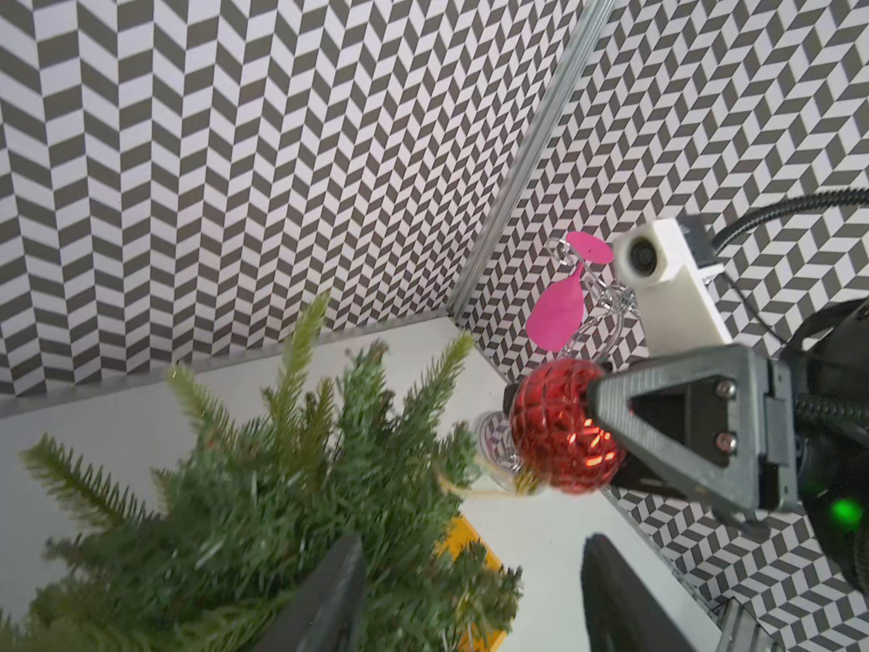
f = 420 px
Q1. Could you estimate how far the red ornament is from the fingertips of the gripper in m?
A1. Straight-line range from the fingertips to the red ornament: 0.088 metres.

